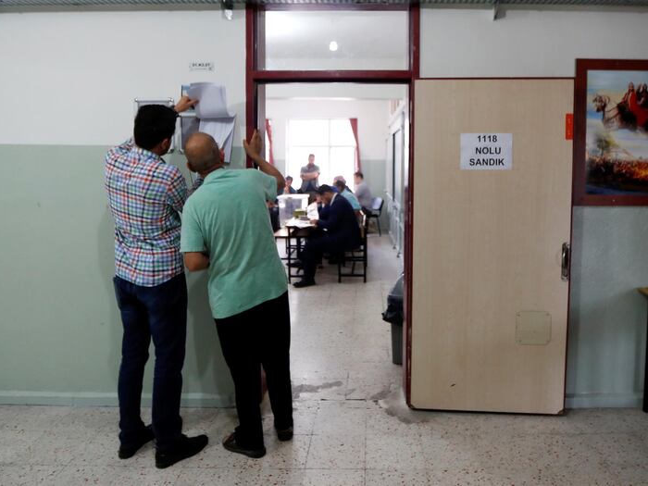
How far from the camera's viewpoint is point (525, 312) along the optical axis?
3042mm

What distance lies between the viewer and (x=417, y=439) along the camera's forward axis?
2.86 metres

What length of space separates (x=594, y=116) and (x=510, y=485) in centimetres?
195

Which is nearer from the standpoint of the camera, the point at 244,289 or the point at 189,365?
the point at 244,289

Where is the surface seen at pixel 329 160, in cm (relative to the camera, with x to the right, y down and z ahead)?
(12, -187, 1288)

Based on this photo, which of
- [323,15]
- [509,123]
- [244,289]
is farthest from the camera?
[323,15]

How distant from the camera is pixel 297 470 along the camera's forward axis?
2.60 metres

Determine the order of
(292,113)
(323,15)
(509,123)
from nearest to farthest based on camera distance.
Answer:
(509,123) < (323,15) < (292,113)

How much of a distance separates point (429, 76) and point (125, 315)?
198 centimetres

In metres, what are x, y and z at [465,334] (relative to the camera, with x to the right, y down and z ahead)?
(0.78, 0.50, 3.10)

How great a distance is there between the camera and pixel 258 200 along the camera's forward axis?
2.51 metres

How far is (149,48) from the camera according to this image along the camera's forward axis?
314 centimetres

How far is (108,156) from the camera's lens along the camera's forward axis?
260 cm

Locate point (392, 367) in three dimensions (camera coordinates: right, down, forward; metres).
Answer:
(0.47, 0.86, 3.91)

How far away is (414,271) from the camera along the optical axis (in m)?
3.09

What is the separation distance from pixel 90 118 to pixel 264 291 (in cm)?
152

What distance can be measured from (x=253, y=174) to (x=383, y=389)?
170 cm

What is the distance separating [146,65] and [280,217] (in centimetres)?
544

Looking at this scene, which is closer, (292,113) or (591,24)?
(591,24)

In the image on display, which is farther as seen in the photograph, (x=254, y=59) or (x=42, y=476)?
(x=254, y=59)

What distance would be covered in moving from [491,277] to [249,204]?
1406 millimetres

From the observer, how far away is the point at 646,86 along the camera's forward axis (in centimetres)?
302

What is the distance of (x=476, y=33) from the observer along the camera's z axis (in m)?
3.02
